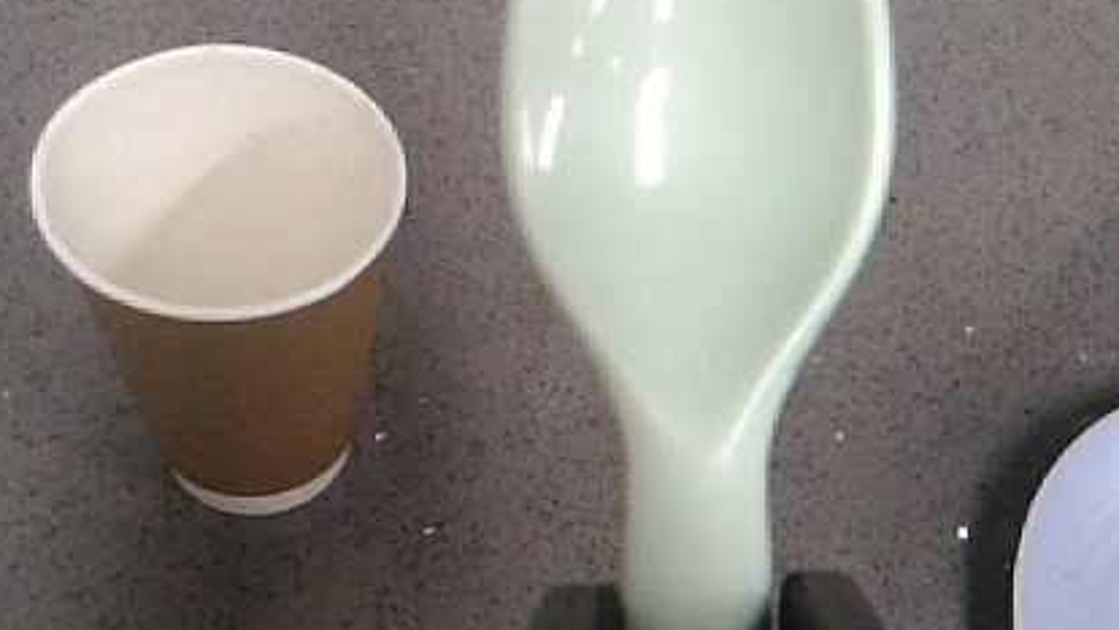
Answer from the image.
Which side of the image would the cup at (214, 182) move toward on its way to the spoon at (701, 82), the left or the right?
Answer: right
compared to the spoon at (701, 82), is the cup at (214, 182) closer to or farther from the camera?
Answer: farther
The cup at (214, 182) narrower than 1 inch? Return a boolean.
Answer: false
